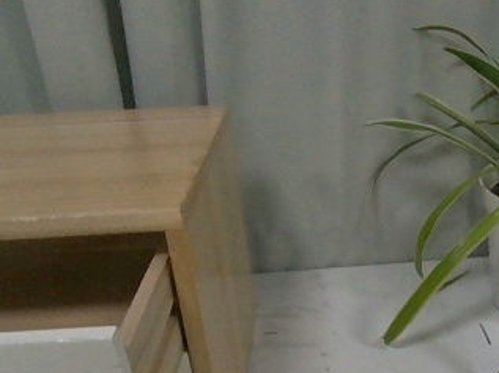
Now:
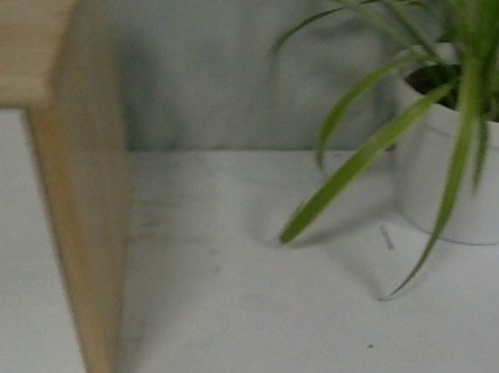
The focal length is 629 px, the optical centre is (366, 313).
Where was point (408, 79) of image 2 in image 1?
[493, 189]
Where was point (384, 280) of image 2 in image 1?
[482, 372]
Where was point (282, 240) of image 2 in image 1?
[386, 340]
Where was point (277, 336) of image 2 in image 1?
out of view
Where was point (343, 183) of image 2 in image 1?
[436, 283]
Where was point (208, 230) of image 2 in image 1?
[320, 335]
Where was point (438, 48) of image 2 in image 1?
out of view
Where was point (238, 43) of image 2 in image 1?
[343, 174]
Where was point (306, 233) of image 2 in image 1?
[407, 333]
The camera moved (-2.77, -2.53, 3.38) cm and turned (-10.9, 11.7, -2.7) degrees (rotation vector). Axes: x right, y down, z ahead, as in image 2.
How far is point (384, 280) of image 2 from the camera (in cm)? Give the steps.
Same point in image 1: (482, 372)
Lens distortion: small
Corrected for the turn = (482, 372) rotated by (10.9, -11.7, 2.7) degrees = (352, 254)
Parallax in x = 352 − 384 = -32 px
Pixels from centre = 352 − 366 = -14 px
Depth = (focal length × move right − pixels from centre × move ahead) / parallax = (629 × (-2.77) − (-14) × 3.38) / (-32) = (-1742.33 − (-47.32)) / (-32) = -1695.01 / (-32) = 53.0 cm
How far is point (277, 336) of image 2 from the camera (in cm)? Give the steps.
Same point in image 1: out of view, so can't triangulate
Estimated depth ≈ 46.8 cm
